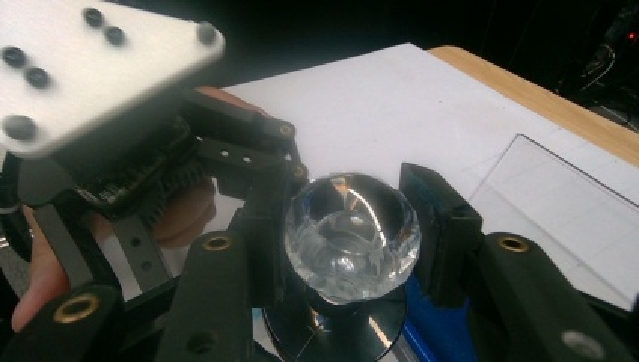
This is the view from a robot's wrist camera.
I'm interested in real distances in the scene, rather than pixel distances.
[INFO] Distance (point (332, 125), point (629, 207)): 28.6 centimetres
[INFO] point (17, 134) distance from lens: 7.2 centimetres
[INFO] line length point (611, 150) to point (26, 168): 50.1 centimetres
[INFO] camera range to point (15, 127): 7.1 centimetres
